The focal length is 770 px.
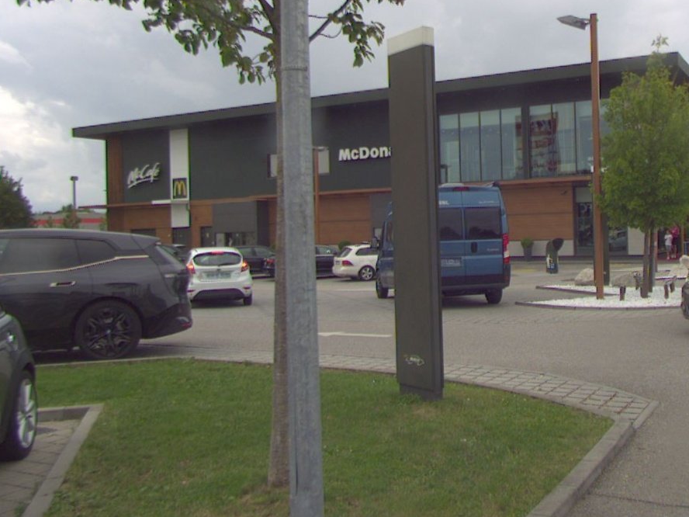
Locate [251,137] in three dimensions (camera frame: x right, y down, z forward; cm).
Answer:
(-572, -728, 4904)

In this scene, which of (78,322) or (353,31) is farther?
(78,322)

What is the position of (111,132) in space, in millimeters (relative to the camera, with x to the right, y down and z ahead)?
(-15664, -8325, 54563)

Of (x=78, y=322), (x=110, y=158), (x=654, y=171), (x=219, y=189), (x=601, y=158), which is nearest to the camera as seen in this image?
(x=78, y=322)

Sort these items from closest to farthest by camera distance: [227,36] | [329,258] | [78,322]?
1. [329,258]
2. [227,36]
3. [78,322]

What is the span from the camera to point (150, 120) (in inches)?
2018

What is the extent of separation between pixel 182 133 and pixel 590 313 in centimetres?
4255

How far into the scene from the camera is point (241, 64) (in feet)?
16.8

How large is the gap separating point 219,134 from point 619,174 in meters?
38.5

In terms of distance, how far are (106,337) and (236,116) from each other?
39108 mm

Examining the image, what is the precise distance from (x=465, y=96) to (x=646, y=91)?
26.9 m

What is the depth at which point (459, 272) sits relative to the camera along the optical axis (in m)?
15.8

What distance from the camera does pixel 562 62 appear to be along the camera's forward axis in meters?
35.8

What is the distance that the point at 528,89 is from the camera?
38700 millimetres

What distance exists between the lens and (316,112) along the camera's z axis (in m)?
3.14

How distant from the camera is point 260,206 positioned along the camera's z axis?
1885 inches

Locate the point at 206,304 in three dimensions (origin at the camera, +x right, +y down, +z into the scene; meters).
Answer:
(-3.37, 1.09, 19.83)

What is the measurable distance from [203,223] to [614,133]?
38853 mm

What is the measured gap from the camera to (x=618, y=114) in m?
15.4

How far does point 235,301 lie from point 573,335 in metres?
11.6

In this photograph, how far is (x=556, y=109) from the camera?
38.4 meters

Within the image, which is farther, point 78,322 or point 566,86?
point 566,86
